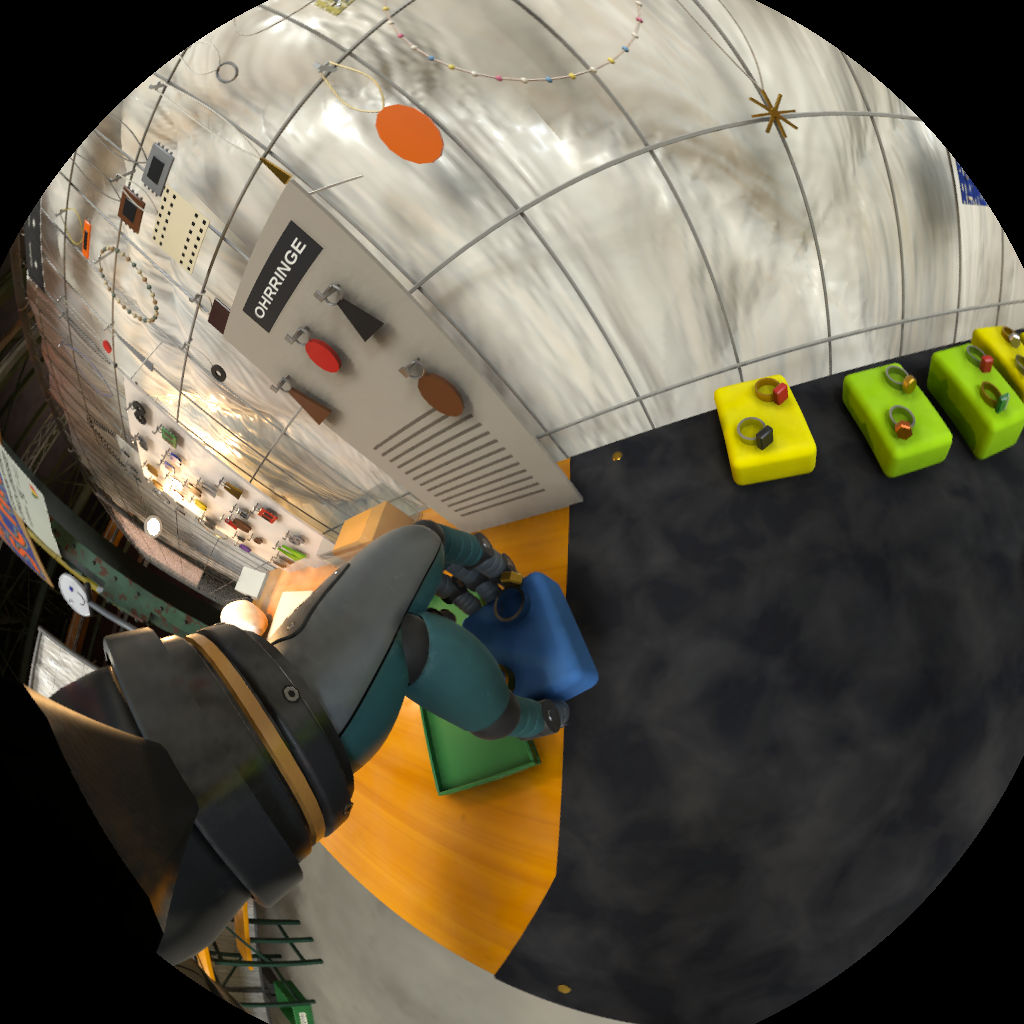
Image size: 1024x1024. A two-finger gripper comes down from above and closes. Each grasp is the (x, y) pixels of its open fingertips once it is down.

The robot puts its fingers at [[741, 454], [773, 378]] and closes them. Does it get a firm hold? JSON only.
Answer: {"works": false, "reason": "finger_hits_object"}

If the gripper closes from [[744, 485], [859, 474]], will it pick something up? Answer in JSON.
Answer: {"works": false, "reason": "finger_hits_object"}

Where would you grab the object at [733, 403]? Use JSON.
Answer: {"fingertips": [[711, 442], [812, 420]]}

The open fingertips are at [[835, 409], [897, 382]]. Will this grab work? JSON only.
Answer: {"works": true}

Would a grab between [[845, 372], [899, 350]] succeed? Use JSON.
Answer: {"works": false, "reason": "misses"}

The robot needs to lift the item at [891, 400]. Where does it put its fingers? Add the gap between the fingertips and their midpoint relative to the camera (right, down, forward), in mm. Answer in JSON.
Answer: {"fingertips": [[865, 453], [954, 449]], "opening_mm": 85, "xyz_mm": [269, -41, 110]}

